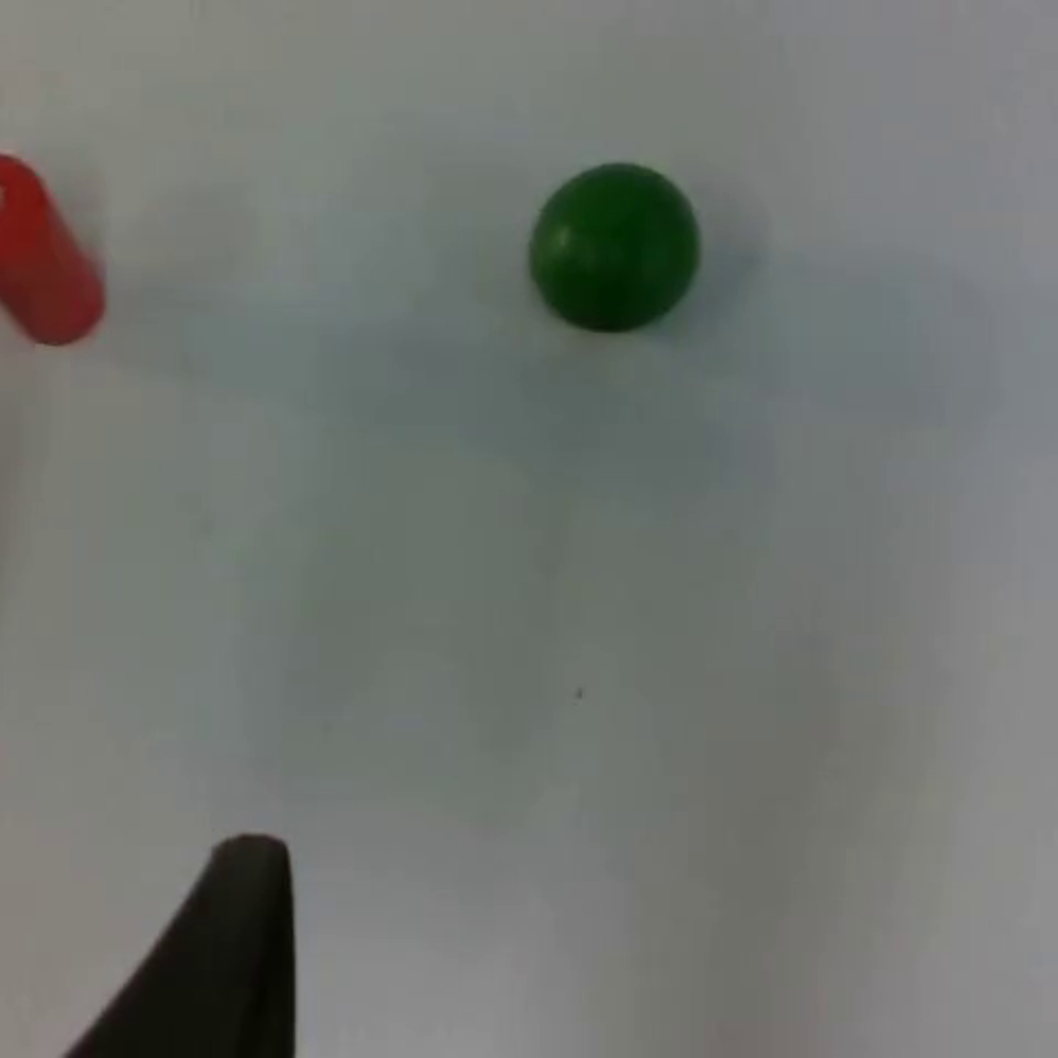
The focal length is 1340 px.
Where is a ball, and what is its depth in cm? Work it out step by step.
Location: (613, 245)
Endpoints: (530, 247), (699, 247)
Apparent size = 699 - 530 = 169 px
Actual size ~ 4.4 cm
Depth = focal length * actual size / apparent size = 1340 * 4.4 / 169 = 34.9 cm
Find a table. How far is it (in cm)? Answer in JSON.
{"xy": [417, 664], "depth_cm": 36.6}
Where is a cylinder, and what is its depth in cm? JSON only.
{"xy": [16, 250], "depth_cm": 33.5}
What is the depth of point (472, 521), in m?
0.37
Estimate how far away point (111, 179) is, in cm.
40.0
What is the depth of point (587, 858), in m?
0.35
